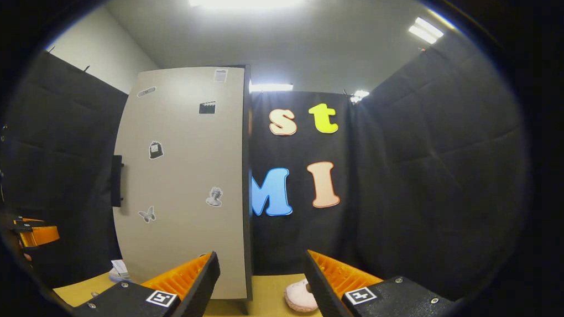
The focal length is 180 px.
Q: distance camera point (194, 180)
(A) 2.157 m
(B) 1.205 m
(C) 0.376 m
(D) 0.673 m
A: (C) 0.376 m
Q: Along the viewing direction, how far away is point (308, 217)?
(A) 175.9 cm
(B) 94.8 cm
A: (B) 94.8 cm
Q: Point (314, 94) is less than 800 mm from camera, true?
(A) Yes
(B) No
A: (B) No
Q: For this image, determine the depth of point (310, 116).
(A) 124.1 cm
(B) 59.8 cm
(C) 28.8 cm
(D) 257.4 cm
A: (A) 124.1 cm
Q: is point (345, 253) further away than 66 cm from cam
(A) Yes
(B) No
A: (A) Yes
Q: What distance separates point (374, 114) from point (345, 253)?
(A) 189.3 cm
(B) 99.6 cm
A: (B) 99.6 cm
